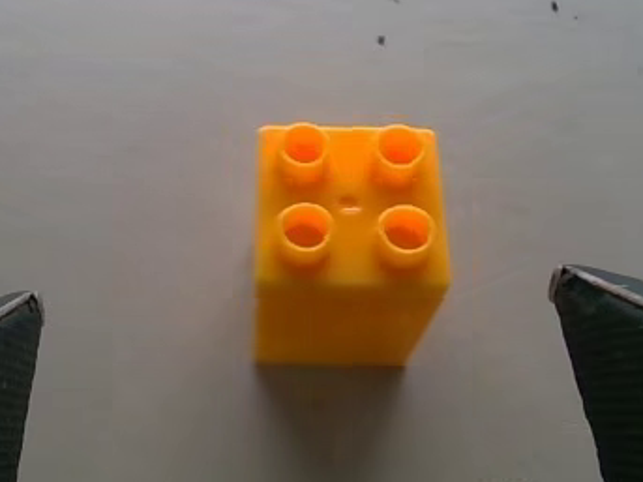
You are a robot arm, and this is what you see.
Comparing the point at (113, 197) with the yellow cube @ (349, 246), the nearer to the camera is the yellow cube @ (349, 246).
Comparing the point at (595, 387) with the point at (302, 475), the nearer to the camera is the point at (595, 387).
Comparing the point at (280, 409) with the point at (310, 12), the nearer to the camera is the point at (280, 409).
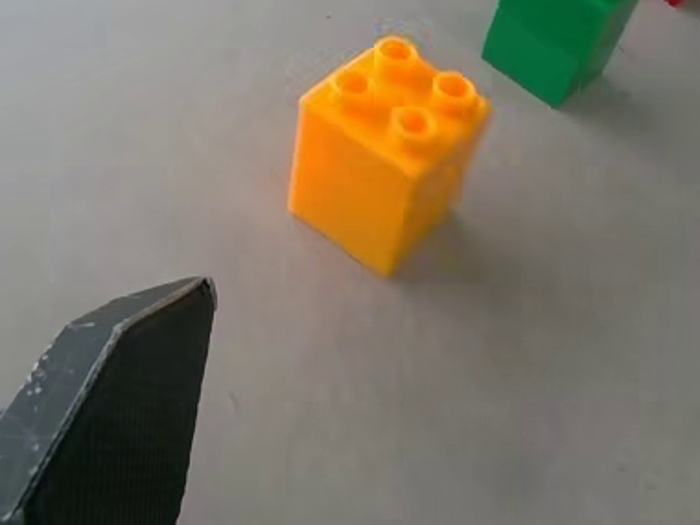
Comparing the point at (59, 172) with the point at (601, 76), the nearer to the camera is the point at (59, 172).
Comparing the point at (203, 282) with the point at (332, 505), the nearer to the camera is the point at (203, 282).
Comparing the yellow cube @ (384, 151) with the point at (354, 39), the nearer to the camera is the yellow cube @ (384, 151).
